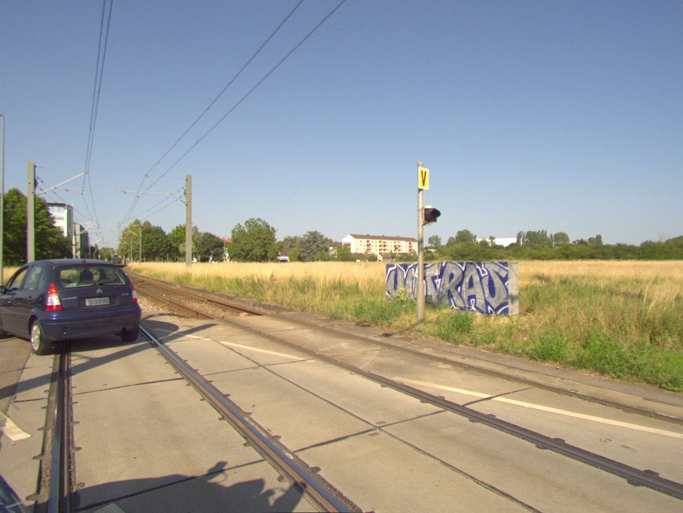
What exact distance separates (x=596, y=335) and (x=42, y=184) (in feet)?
103

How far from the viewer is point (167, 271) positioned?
35.3 m

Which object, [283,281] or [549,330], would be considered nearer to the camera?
[549,330]

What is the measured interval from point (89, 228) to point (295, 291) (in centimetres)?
5888

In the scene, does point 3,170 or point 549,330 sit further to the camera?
point 3,170

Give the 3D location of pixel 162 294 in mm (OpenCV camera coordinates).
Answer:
(-2879, 592, 6717)

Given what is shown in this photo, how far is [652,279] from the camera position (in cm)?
1421

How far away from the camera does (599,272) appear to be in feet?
57.6

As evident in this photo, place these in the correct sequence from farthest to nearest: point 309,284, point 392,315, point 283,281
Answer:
point 283,281
point 309,284
point 392,315

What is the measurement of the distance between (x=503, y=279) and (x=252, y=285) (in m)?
9.24

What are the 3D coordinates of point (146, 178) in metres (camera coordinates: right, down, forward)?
(-12.96, -5.02, 27.54)

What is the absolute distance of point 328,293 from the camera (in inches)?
487

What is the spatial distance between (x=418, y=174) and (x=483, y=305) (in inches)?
132

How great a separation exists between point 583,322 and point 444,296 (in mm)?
3676

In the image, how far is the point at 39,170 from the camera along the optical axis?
80.2 ft

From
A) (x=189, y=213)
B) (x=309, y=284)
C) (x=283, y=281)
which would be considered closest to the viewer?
(x=309, y=284)

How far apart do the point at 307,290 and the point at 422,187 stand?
547cm

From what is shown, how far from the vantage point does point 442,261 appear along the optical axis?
35.3 feet

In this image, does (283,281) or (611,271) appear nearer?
(283,281)

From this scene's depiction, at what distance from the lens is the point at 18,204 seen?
56.3 metres

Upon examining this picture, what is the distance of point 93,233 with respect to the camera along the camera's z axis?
6028cm

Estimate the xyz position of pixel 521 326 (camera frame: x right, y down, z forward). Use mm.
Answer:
(3160, 1208, 7729)

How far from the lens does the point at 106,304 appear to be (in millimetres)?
5849
